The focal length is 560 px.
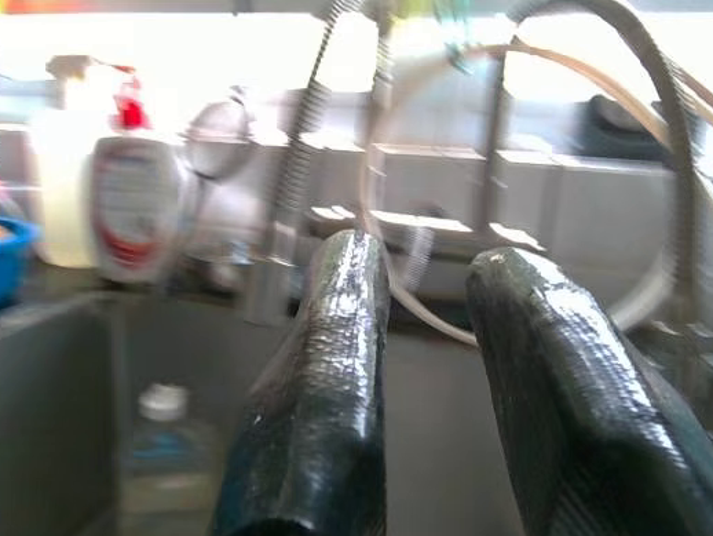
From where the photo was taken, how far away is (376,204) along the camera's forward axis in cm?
47.6

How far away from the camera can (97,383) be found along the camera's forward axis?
49.3 cm

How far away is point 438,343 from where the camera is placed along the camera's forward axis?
0.43 metres

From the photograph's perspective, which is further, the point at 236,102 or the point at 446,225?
the point at 236,102

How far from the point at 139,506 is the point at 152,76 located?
1.255 ft

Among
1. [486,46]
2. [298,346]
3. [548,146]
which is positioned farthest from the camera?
[548,146]

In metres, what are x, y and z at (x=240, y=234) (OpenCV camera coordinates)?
(-0.110, -0.032, 0.523)

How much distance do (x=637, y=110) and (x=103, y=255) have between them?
44.1 cm

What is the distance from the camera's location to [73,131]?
0.51m

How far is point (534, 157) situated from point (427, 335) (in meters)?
0.17

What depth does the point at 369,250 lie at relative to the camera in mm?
94

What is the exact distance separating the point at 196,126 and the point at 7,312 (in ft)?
0.73

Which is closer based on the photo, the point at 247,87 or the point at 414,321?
the point at 414,321

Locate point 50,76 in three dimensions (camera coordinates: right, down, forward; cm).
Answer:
(-29.7, -18.6, 52.6)

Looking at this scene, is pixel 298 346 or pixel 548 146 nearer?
pixel 298 346

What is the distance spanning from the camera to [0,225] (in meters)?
0.47

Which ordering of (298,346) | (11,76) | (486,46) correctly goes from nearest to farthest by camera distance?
(298,346) < (486,46) < (11,76)

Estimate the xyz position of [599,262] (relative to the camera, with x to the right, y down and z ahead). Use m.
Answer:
(0.194, -0.005, 0.438)

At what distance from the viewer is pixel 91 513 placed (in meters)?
0.51

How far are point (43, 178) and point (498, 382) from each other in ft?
1.82

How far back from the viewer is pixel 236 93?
50.1 cm

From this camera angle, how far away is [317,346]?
2.56 inches

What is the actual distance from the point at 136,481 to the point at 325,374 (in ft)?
1.48
